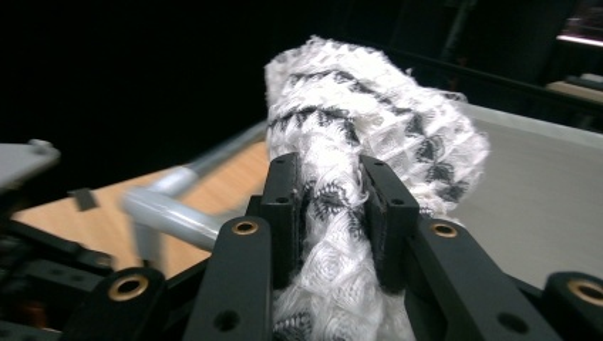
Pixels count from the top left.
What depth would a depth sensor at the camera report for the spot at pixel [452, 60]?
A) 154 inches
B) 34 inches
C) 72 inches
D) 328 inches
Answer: C
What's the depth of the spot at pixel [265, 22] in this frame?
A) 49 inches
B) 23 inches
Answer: A
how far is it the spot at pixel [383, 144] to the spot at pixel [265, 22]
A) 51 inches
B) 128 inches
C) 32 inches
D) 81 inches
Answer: A
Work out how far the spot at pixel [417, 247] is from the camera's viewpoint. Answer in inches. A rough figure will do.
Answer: 3 inches.
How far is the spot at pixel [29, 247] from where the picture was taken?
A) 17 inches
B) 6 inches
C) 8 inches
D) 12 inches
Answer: B
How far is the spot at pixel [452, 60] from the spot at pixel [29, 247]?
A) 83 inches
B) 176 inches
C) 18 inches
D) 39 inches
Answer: A
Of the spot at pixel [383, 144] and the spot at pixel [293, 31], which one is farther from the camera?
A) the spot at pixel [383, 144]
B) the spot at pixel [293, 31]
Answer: B
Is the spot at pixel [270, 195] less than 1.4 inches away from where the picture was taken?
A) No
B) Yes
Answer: A
